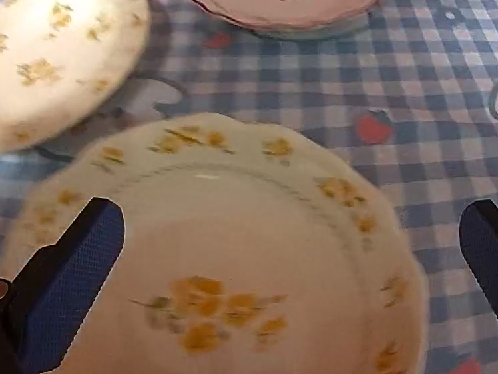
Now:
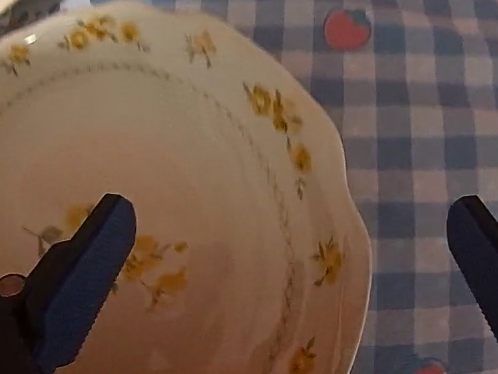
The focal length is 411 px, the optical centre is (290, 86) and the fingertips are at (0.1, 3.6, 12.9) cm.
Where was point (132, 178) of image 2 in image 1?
[228, 253]
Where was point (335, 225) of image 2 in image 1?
[397, 266]
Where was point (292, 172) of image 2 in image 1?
[358, 235]
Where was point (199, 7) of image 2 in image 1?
[255, 115]
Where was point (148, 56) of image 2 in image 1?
[232, 157]
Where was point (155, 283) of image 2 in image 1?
[259, 328]
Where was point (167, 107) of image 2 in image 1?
[251, 196]
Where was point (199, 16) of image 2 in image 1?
[272, 126]
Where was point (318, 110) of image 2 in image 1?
[374, 191]
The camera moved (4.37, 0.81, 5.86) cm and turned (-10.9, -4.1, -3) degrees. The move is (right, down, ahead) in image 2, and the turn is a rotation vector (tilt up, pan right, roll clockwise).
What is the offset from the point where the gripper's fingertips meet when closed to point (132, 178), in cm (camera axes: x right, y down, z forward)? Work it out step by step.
Same point in image 1: (228, 253)
Lens distortion: noticeable, but triangulation still works here
Corrected for the turn = (228, 253) rotated by (10.9, 4.1, 3) degrees = (254, 164)
Disparity in x = 254 - 132 = 122 px
Pixels from centre = 254 - 290 = -36 px
Depth = (focal length * move right - pixels from centre * move ahead) / disparity = (411 * 4.37 - (-36) * 5.86) / 122 = (1796.07 - (-210.96)) / 122 = 2007.03 / 122 = 16.5 cm
Right of the camera ≈ -6.8 cm
Down from the camera ≈ 3.9 cm
From the fingertips = (right, down, depth) - fingertips = (-6.8, 3.9, 16.5) - (0.1, 3.6, 12.9) = (-6.9, 0.3, 3.6) cm
Is that point where the fingertips would close? no
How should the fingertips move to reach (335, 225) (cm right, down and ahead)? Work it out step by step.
Same point in image 1: (397, 266)
Lens distortion: too large to triangulate
Estimated depth ≈ 12.0 cm
Right of the camera ≈ 1.4 cm
Down from the camera ≈ 4.2 cm
From the fingertips = (right, down, depth) - fingertips = (1.4, 4.2, 12.0) - (0.1, 3.6, 12.9) = (1.3, 0.6, -0.9) cm
Is that point where the fingertips would close? yes
